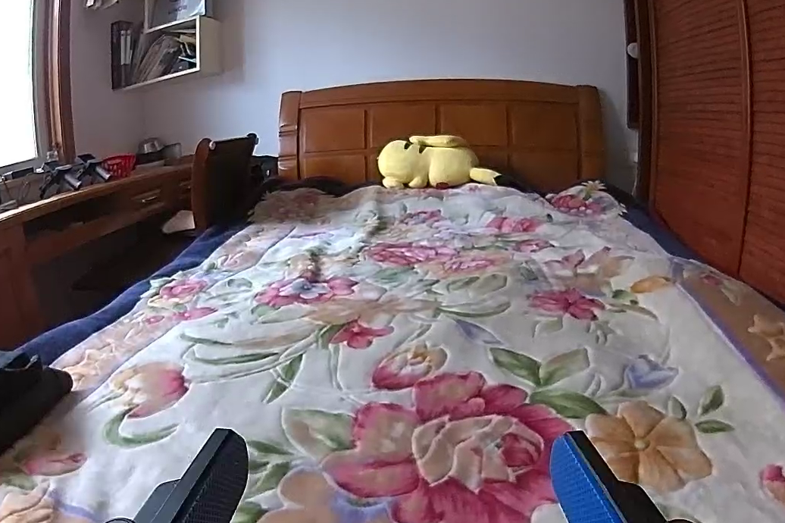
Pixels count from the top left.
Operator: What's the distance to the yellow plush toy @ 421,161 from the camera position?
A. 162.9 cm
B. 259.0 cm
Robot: A
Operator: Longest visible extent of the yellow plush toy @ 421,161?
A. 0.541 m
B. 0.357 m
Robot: B
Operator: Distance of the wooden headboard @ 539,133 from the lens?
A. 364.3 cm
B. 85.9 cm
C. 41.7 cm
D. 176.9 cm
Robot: D
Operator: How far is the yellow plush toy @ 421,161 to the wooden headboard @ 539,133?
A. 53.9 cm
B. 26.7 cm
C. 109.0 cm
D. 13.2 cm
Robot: A
